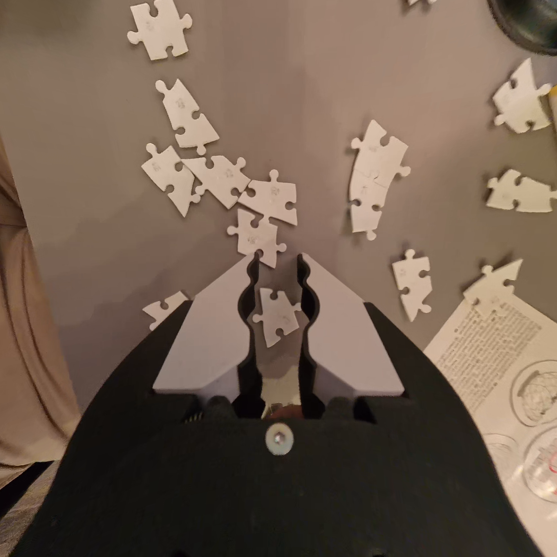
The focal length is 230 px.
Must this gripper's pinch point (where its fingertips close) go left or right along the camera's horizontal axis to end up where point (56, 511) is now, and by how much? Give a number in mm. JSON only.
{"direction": "left", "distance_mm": 41}

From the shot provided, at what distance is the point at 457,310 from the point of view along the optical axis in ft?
0.529

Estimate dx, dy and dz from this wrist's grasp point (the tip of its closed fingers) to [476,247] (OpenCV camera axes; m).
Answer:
(0.132, -0.006, 0.004)

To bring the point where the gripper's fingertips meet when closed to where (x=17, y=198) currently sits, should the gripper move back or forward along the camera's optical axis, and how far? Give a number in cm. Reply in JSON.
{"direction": "forward", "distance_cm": 7.2}

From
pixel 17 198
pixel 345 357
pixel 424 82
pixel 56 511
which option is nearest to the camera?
pixel 56 511

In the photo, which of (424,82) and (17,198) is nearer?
(424,82)

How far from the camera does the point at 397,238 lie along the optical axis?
0.156 metres

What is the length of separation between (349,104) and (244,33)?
0.076 meters

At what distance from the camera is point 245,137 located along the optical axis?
0.487 feet

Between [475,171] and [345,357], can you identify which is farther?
[475,171]

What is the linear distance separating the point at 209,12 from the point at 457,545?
23.7 centimetres

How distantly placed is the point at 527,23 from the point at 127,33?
23.3cm

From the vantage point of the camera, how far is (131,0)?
0.139m

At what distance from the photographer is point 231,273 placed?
111mm

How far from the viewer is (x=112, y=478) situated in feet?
0.144

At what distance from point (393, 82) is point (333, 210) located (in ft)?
0.278

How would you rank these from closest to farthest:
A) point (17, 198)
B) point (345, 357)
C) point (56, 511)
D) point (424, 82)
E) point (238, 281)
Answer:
point (56, 511)
point (345, 357)
point (238, 281)
point (424, 82)
point (17, 198)

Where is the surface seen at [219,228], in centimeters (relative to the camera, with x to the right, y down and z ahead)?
(-3.9, -3.3, 15.5)

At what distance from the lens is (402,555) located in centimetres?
3.6

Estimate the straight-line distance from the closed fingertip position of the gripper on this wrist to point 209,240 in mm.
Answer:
48

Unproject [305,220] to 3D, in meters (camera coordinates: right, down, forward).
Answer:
(0.018, -0.038, 0.154)

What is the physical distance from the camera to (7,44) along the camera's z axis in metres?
0.141

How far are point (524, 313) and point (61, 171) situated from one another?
0.322 metres

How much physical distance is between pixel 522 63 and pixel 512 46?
0.044ft

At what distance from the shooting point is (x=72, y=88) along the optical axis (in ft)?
0.473

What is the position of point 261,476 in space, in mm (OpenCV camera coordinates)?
(-3, 38, 44)

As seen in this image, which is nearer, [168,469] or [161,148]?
[168,469]
